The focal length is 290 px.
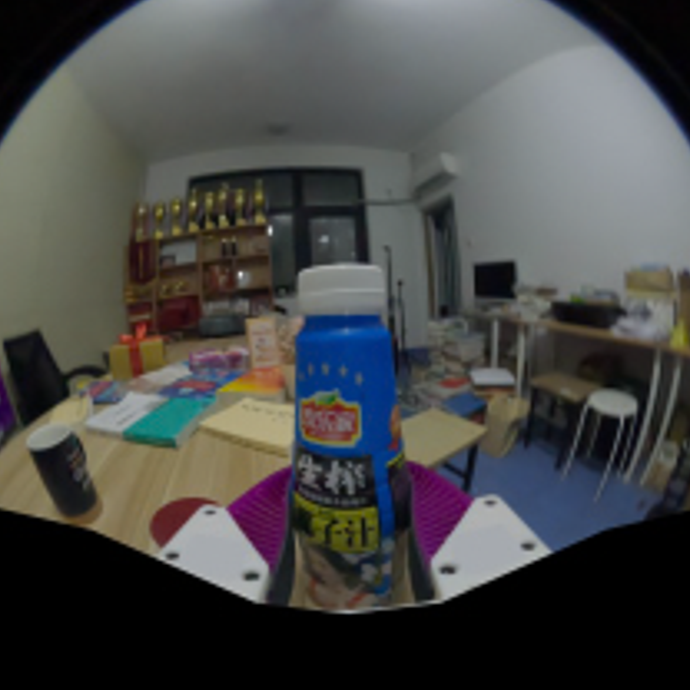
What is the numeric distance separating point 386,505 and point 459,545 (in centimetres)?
3.4

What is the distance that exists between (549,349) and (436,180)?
7.998 ft

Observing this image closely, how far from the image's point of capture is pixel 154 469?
30.4 cm

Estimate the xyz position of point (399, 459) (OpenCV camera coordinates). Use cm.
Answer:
(2.0, 4.3, 10.2)

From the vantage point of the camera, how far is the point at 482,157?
217.1 centimetres

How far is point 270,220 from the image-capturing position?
319.8 cm

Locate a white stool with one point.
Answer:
[612, 403]

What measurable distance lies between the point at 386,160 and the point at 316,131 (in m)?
1.16

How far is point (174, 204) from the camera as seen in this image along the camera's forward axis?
2643mm

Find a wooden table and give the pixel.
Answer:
(94, 472)

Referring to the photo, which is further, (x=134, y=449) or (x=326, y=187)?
(x=326, y=187)

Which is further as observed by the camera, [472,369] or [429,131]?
[429,131]

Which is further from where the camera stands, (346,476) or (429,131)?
(429,131)

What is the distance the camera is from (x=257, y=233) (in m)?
3.03

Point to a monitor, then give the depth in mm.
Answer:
(499, 283), 2372 mm

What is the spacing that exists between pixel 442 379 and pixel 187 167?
3.73 meters

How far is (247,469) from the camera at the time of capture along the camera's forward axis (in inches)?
12.75

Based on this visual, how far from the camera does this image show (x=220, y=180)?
289.4 centimetres

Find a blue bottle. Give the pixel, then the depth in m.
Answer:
[343,429], 0.095 m

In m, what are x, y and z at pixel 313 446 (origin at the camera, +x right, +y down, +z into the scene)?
(-0.011, 0.036, 0.099)

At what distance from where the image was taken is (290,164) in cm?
309.9
